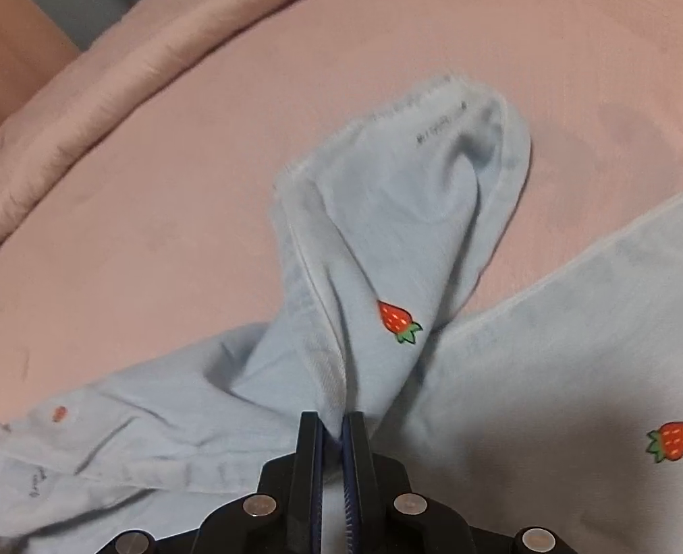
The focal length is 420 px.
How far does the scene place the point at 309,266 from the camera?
0.542 ft

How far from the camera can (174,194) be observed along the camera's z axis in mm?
302

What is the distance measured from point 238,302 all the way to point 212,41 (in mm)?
417

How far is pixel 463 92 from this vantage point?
0.204 m

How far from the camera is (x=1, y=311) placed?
402mm

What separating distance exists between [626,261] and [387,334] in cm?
9.4

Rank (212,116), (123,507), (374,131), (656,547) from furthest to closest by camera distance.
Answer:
(212,116) > (374,131) > (123,507) > (656,547)

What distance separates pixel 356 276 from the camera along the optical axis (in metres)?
0.160

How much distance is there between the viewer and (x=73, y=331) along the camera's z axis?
275mm

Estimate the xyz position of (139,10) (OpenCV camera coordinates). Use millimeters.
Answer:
(-489, -680, 790)

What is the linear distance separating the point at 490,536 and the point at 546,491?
47 mm

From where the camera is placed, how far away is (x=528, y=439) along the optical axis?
0.112 meters

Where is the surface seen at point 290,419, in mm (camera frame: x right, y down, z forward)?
(-19, 52, 145)

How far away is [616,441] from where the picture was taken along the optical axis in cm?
9.9

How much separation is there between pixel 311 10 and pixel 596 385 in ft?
1.503

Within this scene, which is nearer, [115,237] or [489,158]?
[489,158]

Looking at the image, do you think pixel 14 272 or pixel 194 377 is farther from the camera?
pixel 14 272

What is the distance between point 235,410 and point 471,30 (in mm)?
286

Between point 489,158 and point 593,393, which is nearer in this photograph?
point 593,393

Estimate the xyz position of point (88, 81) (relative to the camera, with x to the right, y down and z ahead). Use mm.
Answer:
(-464, -379, 611)

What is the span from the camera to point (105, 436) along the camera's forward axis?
6.63 inches

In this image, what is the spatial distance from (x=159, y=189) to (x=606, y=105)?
0.324 meters

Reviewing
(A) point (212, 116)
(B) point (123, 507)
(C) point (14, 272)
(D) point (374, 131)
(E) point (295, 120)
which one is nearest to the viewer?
(B) point (123, 507)
